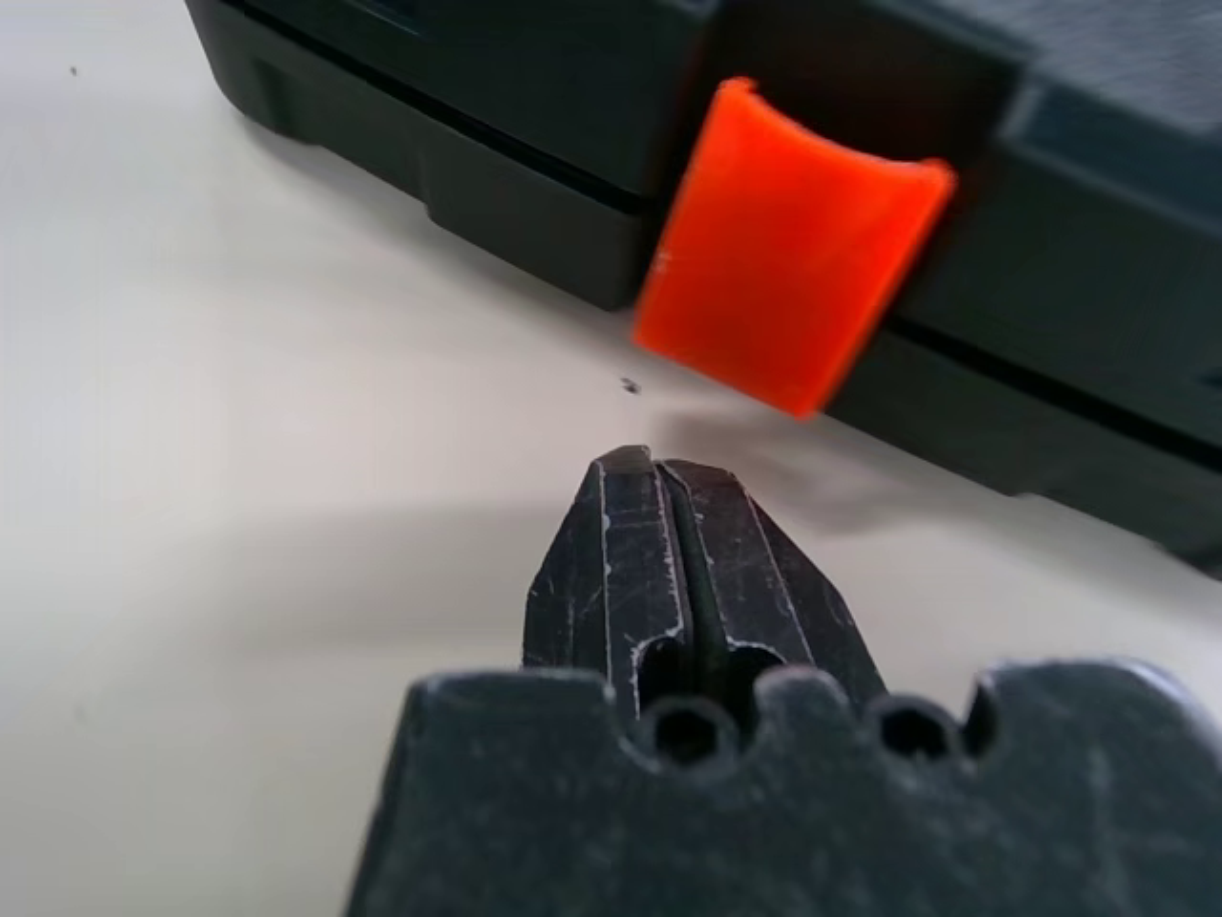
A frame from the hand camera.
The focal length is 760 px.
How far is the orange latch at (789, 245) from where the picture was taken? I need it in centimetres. 9.6 cm
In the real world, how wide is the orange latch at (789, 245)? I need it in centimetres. 3.0 cm
